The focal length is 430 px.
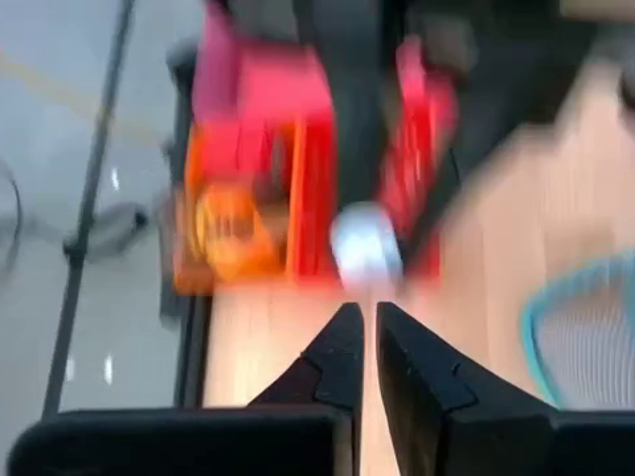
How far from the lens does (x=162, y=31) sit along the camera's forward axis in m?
1.803

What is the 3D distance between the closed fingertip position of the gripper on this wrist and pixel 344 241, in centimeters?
2.5

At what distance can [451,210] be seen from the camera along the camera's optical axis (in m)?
0.127

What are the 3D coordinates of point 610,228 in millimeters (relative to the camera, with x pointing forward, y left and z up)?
(321, -225, 8)

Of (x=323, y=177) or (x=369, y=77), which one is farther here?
(x=323, y=177)

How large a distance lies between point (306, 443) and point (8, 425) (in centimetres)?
195.8

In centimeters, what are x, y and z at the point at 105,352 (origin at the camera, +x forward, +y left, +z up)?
(146.4, 72.5, -39.2)

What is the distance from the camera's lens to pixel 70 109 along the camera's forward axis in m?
1.869

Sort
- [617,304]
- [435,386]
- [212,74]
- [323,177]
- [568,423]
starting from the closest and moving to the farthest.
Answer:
[568,423] → [435,386] → [617,304] → [323,177] → [212,74]

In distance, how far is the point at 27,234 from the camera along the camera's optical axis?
1746 mm

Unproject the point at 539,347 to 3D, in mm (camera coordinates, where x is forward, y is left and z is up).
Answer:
(302, -159, -78)

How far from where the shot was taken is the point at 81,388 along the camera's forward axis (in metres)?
1.458

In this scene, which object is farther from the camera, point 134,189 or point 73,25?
point 73,25

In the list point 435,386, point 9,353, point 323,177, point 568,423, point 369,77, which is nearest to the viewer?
point 568,423

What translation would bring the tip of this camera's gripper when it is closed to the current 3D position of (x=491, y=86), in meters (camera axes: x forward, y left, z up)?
(0.009, -0.036, 0.062)

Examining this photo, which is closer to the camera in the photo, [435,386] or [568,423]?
[568,423]

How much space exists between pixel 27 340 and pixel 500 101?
75.11 inches

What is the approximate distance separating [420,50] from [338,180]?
0.177 feet

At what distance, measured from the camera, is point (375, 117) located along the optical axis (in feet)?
0.427

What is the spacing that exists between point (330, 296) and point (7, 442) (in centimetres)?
170.8

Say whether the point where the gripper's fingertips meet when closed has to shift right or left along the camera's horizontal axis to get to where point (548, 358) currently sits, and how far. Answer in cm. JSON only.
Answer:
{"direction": "right", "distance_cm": 15.0}

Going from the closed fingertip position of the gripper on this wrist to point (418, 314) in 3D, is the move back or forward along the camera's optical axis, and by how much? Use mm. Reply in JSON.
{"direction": "forward", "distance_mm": 244}

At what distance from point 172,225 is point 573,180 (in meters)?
0.340

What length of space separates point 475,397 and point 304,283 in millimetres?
274

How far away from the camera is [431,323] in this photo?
0.348 metres

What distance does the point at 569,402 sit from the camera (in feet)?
0.920

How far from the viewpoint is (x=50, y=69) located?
6.547 ft
